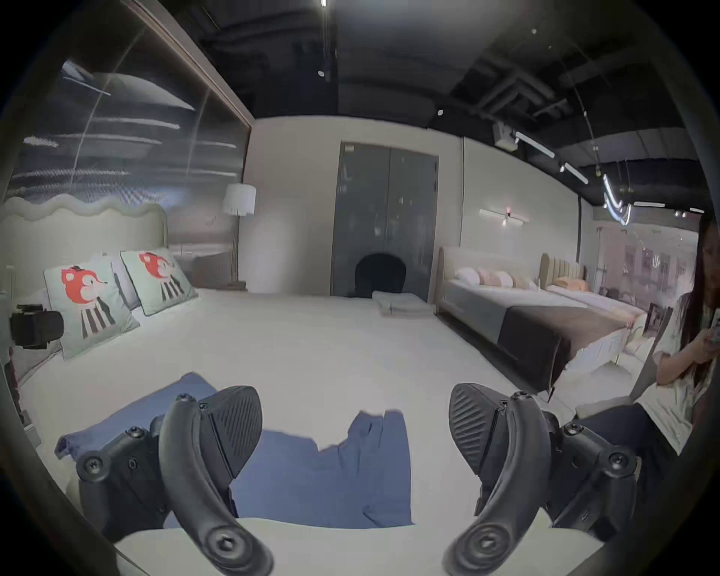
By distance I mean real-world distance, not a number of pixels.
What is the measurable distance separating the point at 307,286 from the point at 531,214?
4098 mm

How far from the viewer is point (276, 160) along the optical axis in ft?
8.220

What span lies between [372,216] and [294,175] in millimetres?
1242

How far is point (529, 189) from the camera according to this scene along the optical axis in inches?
110.95

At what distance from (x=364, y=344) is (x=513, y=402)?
0.712 metres

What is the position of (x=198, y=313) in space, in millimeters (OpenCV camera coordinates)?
(-776, 118, 834)

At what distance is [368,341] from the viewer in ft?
2.536

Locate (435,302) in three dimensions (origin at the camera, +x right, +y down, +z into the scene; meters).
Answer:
(1.125, 0.199, 3.066)

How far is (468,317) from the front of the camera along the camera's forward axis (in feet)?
7.068

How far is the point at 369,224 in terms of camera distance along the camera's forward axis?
111.04 inches

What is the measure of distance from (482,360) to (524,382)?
1.086 meters

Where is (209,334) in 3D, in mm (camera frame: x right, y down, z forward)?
(-569, 171, 662)

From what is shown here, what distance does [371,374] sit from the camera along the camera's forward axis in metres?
0.565

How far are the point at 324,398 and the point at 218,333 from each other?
52.3cm

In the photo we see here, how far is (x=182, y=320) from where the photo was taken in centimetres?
72.6

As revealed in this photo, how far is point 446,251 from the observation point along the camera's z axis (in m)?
2.774

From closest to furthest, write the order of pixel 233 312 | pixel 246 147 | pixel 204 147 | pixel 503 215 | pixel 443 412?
pixel 443 412, pixel 233 312, pixel 204 147, pixel 246 147, pixel 503 215

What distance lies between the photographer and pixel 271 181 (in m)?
2.562

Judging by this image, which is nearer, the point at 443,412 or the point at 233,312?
the point at 443,412

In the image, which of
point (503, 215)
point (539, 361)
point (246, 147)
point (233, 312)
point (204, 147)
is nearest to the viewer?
point (233, 312)

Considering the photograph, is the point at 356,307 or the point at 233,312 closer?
the point at 233,312

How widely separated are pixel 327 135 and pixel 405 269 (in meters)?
2.231

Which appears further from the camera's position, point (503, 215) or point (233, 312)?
point (503, 215)
